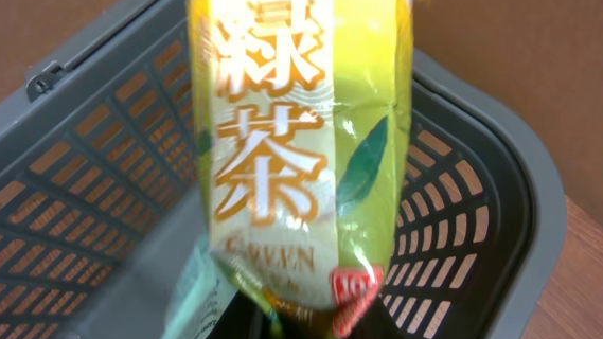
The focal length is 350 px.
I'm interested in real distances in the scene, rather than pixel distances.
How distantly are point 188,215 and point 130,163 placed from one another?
14.2 cm

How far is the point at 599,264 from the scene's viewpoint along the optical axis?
49.1 cm

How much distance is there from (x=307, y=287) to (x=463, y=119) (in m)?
0.189

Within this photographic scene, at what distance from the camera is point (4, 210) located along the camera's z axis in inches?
8.28

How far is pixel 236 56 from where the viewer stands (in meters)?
0.079

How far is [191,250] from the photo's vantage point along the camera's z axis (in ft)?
1.358

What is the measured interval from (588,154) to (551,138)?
49mm

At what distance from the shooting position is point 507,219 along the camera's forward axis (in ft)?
0.704

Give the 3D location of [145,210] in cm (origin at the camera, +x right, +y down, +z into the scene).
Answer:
(-16.9, 4.4, 37.0)

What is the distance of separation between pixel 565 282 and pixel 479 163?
0.381 metres

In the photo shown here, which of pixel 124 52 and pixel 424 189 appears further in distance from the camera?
pixel 424 189

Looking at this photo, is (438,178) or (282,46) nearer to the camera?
(282,46)

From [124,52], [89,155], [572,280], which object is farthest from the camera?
[572,280]

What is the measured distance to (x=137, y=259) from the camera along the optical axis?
0.401 meters

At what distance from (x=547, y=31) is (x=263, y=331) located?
52.8 centimetres

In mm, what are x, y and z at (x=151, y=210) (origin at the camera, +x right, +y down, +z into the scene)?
(-167, 45, 378)

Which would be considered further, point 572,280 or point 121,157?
point 572,280

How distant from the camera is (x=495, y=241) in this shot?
0.713 ft

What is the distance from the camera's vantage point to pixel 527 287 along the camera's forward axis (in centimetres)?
18.0

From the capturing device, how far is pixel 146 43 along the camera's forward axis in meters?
0.231

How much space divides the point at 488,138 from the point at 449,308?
10.9cm

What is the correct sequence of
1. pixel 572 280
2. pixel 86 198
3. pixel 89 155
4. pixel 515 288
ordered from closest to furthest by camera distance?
pixel 515 288
pixel 89 155
pixel 86 198
pixel 572 280

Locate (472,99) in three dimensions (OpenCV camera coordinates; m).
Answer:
(0.108, -0.045, 0.218)
